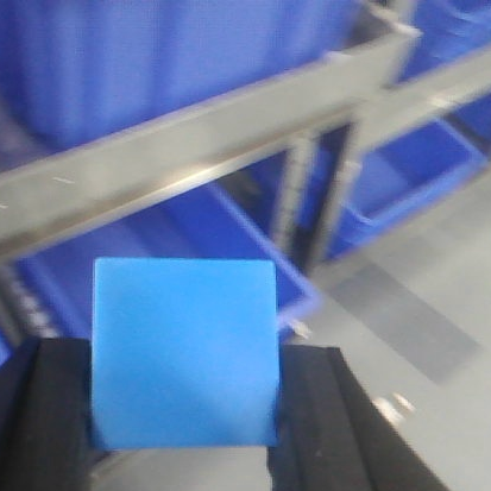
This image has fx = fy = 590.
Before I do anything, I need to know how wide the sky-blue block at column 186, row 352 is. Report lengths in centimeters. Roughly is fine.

4

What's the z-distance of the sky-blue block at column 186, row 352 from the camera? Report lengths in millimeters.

117

